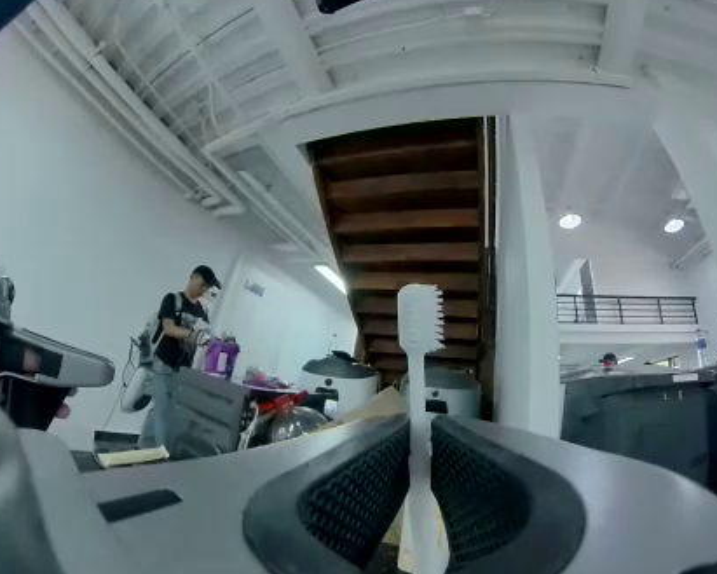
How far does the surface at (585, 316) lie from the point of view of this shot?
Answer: approx. 4.979 m
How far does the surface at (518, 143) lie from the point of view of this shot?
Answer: approx. 1.008 m
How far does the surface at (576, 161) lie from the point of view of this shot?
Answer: approx. 2.783 m
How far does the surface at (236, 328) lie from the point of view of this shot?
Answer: approx. 2.893 m
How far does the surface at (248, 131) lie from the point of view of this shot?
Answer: approx. 1.582 m
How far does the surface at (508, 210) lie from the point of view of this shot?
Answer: approx. 1.271 m
